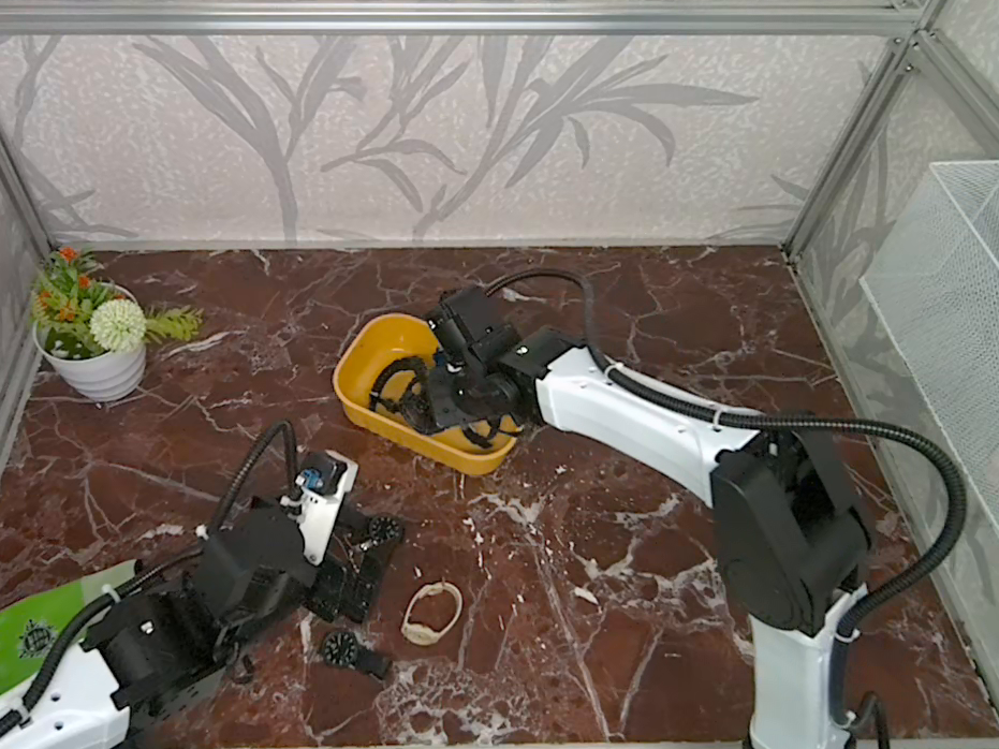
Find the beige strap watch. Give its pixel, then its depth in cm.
(422, 634), 83.9 cm
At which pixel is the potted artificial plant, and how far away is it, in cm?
(92, 334), 94.0 cm
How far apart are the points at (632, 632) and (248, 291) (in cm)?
69.6
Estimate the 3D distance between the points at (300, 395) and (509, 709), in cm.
45.6
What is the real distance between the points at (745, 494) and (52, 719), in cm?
46.5
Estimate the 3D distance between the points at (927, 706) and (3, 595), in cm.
99.7
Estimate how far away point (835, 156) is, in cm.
113.2
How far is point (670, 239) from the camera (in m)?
1.27
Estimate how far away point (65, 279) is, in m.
0.95
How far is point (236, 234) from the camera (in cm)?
125.8
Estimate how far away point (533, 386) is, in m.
0.67
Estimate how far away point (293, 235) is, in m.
1.26
